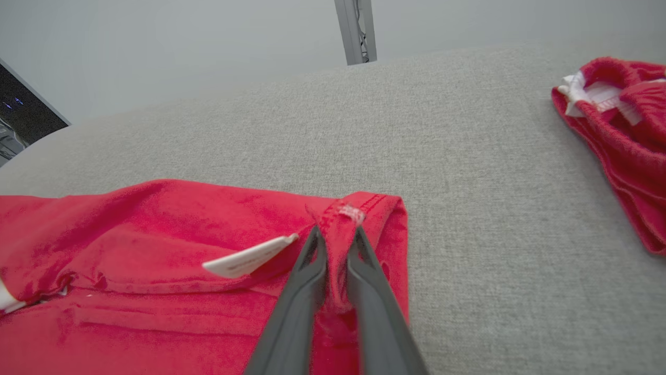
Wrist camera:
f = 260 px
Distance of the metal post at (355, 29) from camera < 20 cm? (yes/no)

no

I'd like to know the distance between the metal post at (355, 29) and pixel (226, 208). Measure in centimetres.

Just about 55.4 cm.

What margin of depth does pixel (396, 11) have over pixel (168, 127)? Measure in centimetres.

It's 22.3 cm farther away.

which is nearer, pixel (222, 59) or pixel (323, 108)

Should be pixel (323, 108).

